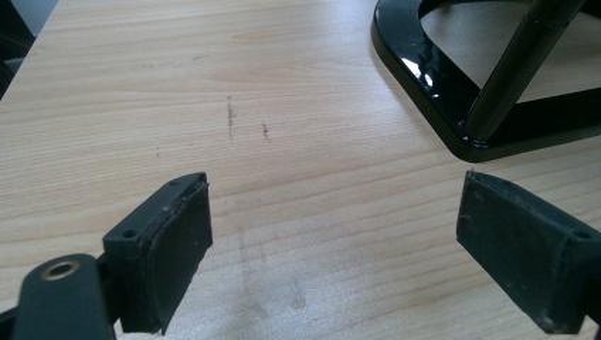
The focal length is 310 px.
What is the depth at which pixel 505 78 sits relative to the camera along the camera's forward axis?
143 mm

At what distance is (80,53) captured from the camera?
245 millimetres

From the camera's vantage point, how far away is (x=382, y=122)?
7.73 inches

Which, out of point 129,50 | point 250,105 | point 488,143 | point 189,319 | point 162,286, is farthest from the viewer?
point 129,50

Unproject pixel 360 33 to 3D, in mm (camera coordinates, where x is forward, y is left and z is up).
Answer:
(268, -52, 120)

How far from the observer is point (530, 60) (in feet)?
0.43

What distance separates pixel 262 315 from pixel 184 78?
0.18 meters

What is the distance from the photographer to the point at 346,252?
5.57 inches

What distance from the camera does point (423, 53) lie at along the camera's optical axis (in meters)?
0.22

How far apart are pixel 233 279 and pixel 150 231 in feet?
0.25

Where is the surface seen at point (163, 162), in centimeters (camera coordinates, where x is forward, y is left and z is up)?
(17.5, 7.8, 0.5)

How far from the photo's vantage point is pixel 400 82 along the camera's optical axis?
221 mm

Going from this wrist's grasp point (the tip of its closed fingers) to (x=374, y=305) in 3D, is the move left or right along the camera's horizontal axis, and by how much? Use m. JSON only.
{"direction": "right", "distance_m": 0.021}

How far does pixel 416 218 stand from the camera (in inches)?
6.01

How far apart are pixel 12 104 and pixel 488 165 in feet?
1.00

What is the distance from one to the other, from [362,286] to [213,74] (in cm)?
18.0

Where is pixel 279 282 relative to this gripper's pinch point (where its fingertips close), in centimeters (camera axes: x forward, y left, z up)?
(1.9, 1.9, -4.1)

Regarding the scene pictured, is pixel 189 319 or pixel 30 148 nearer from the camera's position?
pixel 189 319

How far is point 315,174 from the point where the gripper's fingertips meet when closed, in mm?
56

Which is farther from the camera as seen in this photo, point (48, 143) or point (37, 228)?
point (48, 143)

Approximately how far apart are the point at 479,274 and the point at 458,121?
0.09 meters

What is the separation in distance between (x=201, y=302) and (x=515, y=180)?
0.562ft

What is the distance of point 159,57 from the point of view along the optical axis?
0.24 meters

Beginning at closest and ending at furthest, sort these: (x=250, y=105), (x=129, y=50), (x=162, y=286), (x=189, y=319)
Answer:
(x=162, y=286)
(x=189, y=319)
(x=250, y=105)
(x=129, y=50)

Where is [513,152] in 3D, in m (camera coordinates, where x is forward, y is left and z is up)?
(0.177, -0.123, 0.010)

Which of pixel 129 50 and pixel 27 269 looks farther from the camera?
pixel 129 50

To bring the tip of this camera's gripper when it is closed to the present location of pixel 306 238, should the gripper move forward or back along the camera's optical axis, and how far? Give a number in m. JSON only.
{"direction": "forward", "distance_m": 0.032}
